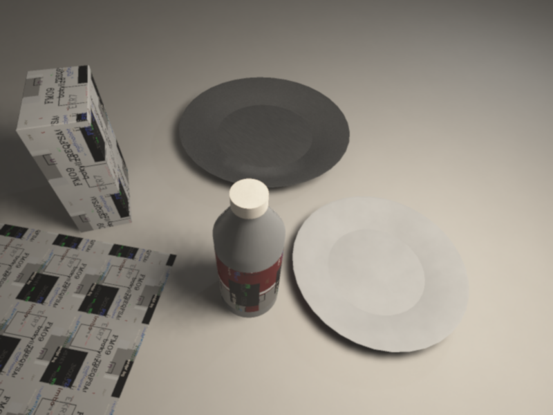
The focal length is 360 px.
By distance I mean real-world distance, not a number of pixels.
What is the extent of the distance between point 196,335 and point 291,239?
0.517ft

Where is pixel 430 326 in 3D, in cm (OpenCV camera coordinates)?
(16.0, 12.4, 37.6)

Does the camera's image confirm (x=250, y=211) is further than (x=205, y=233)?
No

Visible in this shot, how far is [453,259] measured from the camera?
427 mm

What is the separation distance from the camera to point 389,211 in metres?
0.470

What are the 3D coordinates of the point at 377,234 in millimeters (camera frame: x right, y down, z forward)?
(128, 34, 459)

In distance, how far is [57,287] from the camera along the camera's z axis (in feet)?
1.296

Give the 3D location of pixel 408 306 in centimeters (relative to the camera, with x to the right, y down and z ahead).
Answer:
(14.5, 10.9, 40.0)

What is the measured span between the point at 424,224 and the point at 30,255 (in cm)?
47.4

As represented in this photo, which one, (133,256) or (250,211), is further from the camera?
(133,256)

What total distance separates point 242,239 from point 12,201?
35.9 cm

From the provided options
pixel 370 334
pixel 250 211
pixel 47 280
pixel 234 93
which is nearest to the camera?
pixel 250 211

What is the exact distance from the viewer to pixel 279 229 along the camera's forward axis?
12.08 inches

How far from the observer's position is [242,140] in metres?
0.555

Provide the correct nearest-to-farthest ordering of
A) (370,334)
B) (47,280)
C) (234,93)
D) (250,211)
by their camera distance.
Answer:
(250,211) → (370,334) → (47,280) → (234,93)

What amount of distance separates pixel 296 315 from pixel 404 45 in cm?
66.1

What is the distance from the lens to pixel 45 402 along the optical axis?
326mm

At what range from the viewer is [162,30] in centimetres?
76.4

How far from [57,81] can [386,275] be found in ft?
1.343

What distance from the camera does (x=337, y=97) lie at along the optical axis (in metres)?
0.648

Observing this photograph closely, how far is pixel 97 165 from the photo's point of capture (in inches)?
14.64

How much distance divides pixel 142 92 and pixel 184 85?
73 mm
